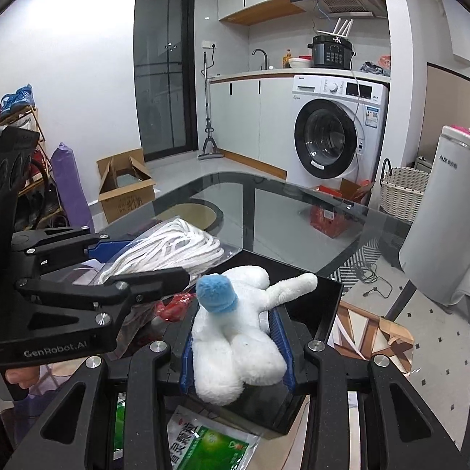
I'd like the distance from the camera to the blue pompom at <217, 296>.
About 8.6 centimeters
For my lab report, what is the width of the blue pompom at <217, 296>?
About 1.6 centimeters
